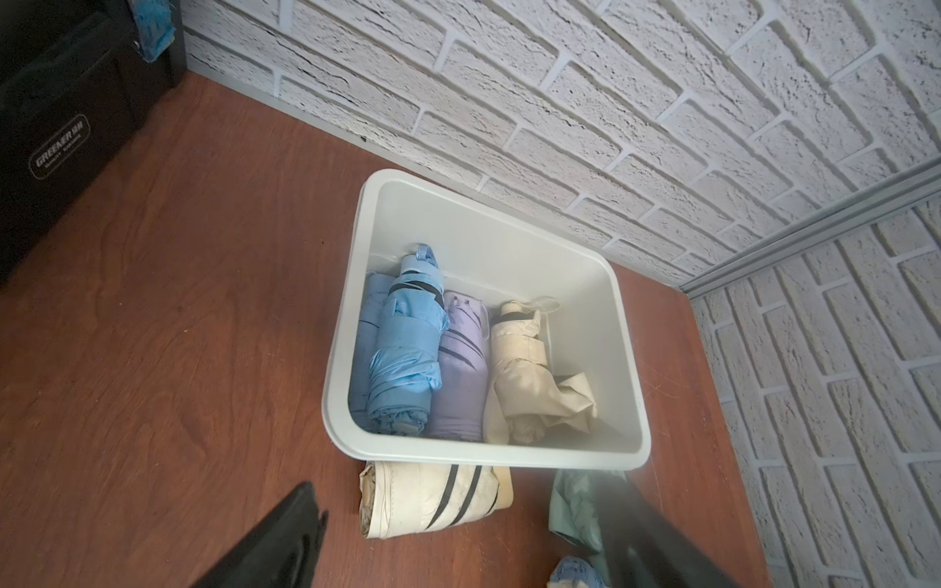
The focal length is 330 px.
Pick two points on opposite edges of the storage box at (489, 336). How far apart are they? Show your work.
Real size ≈ 21.8 cm
Edge pixels: (484, 464), (495, 210)
Apparent size = sqrt((495 - 484)^2 + (464 - 210)^2) = 254 px
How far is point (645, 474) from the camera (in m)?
0.490
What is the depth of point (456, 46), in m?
0.404
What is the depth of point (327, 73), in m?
0.433
